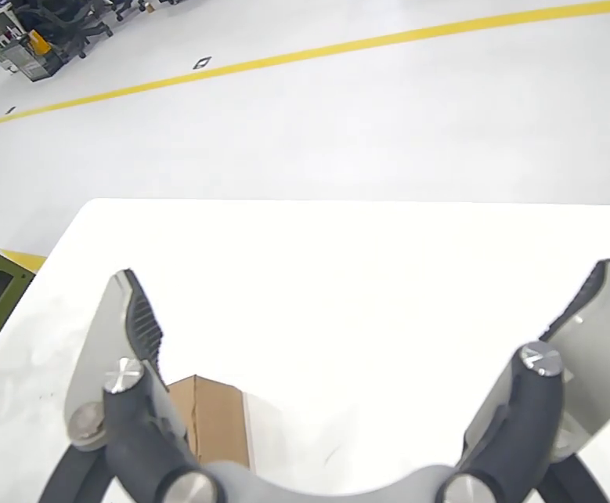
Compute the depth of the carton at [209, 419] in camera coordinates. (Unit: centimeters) around 35.4 cm
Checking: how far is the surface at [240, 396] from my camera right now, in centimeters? around 41.1 cm
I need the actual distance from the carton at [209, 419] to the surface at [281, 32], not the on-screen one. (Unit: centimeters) around 229.7 cm
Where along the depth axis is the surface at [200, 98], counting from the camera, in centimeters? around 208.8 cm
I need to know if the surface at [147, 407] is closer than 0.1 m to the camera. yes
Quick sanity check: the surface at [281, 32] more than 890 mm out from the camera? yes
